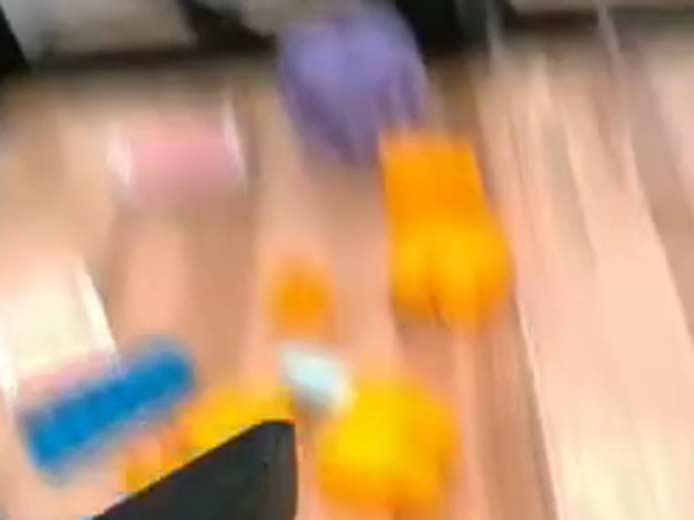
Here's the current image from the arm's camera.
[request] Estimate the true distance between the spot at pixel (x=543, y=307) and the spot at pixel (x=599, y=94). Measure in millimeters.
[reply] 243 mm
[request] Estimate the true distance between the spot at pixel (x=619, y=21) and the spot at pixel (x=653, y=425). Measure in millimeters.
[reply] 433 mm
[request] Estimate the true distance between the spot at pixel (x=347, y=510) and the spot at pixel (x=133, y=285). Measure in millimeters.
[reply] 232 mm
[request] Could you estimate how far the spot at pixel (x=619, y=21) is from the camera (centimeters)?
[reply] 78.3 cm
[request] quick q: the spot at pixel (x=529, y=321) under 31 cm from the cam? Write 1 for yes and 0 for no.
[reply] 0
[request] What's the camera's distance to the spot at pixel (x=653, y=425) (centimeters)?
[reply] 47.6 cm
